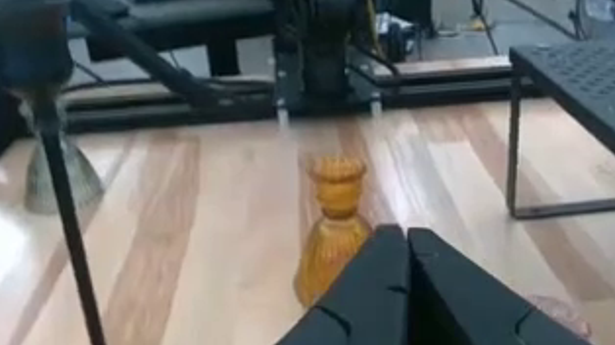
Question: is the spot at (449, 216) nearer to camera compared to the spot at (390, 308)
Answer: no

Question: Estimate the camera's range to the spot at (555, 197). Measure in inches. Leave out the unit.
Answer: 20.7

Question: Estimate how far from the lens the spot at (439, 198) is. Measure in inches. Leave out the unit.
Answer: 21.2

